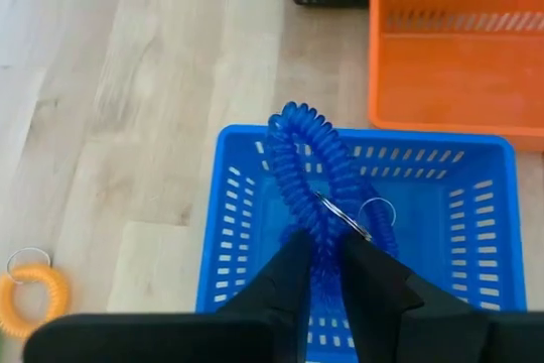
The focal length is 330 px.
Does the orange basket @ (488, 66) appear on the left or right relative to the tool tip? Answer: right
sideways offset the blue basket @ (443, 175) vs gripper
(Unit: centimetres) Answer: 8.6 right
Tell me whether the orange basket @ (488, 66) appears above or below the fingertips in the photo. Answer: above
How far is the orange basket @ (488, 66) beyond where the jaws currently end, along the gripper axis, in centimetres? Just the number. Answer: 15.7
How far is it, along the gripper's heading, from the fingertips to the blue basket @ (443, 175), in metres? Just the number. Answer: 0.099
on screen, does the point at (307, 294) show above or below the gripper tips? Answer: below
